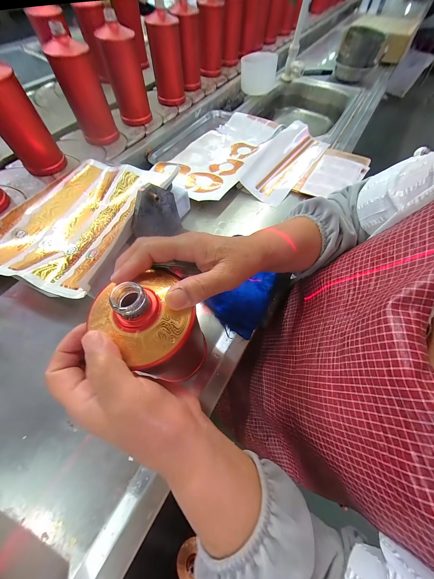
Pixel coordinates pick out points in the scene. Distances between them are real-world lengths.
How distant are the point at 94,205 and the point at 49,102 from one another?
0.61 m

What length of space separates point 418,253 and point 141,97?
2.414 ft

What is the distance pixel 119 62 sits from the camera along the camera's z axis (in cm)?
48.8

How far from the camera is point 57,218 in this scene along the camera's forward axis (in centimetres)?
37.3

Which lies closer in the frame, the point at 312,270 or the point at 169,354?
the point at 169,354

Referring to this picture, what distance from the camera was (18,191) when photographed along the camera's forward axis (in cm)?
44.4

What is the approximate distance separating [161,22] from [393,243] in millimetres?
803

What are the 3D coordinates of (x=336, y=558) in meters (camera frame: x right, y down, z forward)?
(0.093, 0.210, 0.155)

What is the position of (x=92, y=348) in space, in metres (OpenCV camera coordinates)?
(-0.086, 0.041, 0.137)

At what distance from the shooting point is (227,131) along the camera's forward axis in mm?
606

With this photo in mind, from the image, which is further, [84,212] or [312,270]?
[84,212]

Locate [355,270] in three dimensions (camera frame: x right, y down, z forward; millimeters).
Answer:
(152, -20, 219)

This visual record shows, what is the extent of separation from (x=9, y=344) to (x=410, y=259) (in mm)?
574

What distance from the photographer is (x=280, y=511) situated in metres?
0.15

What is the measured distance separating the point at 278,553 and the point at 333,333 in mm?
172

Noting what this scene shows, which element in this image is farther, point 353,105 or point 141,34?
point 353,105

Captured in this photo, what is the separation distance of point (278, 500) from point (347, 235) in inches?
11.09

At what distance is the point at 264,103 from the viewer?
817mm

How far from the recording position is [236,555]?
0.14 m

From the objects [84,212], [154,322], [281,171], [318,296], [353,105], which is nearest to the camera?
[154,322]

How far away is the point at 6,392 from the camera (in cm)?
32.2

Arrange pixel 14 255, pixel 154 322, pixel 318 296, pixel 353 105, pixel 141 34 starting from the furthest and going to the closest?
pixel 353 105
pixel 141 34
pixel 14 255
pixel 318 296
pixel 154 322

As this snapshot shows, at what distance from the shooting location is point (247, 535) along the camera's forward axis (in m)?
0.14
